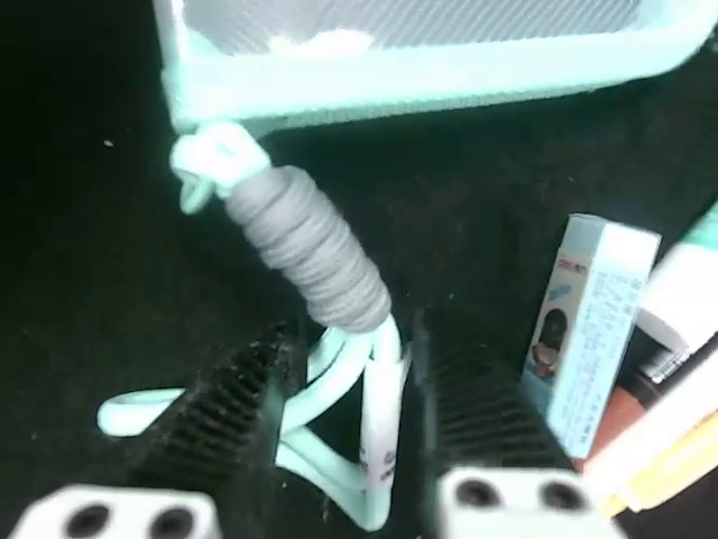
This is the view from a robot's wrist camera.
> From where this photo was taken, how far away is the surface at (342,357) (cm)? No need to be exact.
11 centimetres
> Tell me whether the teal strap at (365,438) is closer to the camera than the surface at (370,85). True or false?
false
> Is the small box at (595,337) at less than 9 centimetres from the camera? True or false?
false
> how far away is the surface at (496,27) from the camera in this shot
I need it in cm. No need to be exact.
12 centimetres
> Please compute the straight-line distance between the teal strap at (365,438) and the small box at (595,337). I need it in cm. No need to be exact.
6 centimetres
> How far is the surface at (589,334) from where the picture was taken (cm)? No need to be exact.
13 centimetres
